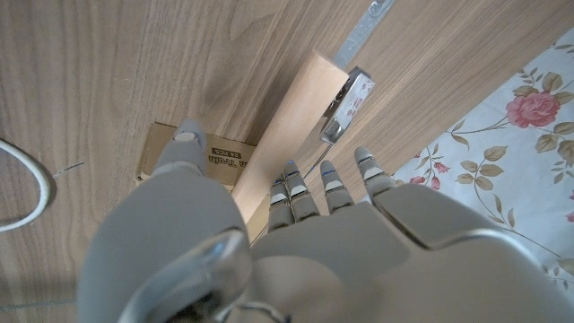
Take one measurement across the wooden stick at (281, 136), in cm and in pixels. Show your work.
Real size ≈ 2.7 cm
Edges: (268, 127), (298, 148)
Apparent size = √((298 - 268)² + (148 - 127)²) = 37 px
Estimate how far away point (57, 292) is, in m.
0.36
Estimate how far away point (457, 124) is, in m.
0.34
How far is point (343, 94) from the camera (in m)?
0.14
